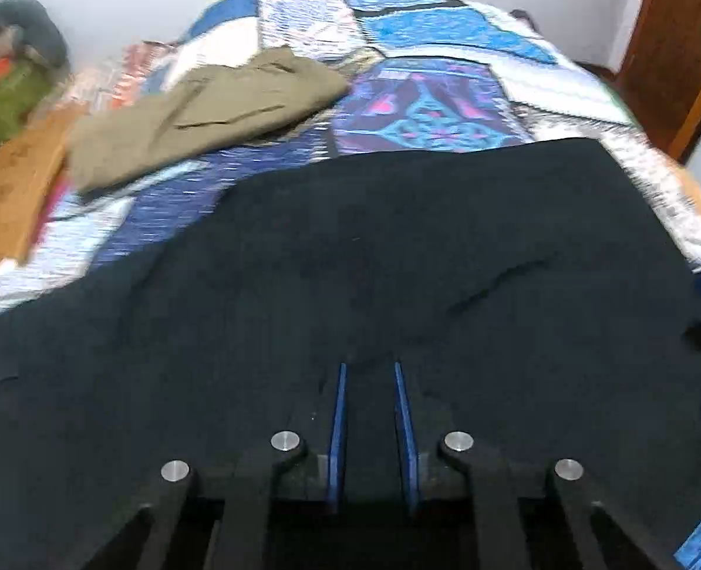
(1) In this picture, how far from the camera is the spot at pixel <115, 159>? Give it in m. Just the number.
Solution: 0.309
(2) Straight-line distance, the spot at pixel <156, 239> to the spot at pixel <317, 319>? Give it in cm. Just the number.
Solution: 16.7
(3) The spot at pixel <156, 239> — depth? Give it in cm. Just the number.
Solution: 24.0
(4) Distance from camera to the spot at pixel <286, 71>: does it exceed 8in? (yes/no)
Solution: Yes.
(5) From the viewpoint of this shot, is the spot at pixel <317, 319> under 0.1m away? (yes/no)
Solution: No.
